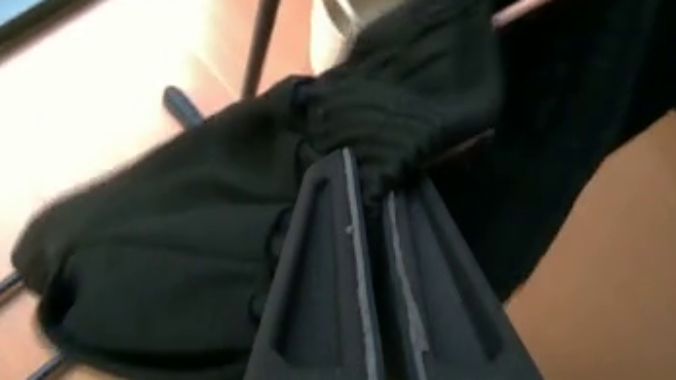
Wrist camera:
From where the picture was taken, the surface at (649, 369) is about 134 cm away.
The distance between the lens and the surface at (12, 203) is 112 cm.
Out of the surface at (22, 365) and the surface at (661, 151), the one further from the camera is the surface at (661, 151).
The range from the camera to the surface at (577, 254) is 140 cm.
From the lens, the surface at (53, 172) is about 115 cm away.
The surface at (665, 168) lies at roughly 150 cm from the camera.
Between the surface at (661, 151) and the surface at (53, 172), the distance is 134 cm.
